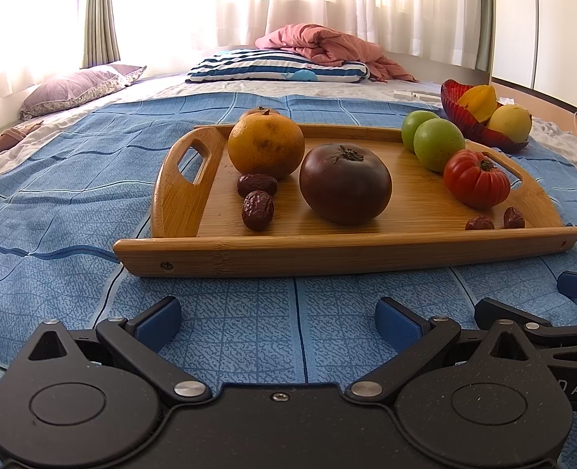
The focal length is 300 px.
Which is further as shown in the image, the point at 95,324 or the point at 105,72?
the point at 105,72

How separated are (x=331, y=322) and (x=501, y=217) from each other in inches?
8.02

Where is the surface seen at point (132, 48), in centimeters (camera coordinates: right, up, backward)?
(-88.9, 106.5, -131.1)

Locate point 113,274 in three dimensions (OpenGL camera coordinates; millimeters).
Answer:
(-109, -25, -165)

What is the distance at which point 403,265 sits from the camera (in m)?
0.177

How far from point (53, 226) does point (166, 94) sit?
2.575 feet

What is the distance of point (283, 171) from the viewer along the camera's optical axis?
249 mm

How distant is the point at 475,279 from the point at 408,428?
0.541ft

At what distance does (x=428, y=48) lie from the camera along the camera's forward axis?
4.600 feet

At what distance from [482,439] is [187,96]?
0.677 metres

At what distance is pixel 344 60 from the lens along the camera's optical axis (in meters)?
1.019

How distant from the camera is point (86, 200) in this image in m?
0.245

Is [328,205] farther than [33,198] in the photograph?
No

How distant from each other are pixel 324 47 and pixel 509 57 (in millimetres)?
1107

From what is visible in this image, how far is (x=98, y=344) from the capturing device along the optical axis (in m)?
0.078

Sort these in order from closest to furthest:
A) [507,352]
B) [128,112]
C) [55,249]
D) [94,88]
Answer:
[507,352] → [55,249] → [128,112] → [94,88]

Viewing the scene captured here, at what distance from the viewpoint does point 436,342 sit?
0.250 feet

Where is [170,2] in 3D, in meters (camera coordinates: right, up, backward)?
(-0.637, 1.271, -1.190)

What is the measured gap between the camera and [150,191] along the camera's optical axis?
244mm

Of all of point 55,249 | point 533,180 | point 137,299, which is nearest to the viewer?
point 137,299

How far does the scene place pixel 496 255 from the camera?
182 mm

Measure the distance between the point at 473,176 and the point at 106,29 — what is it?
180.1cm
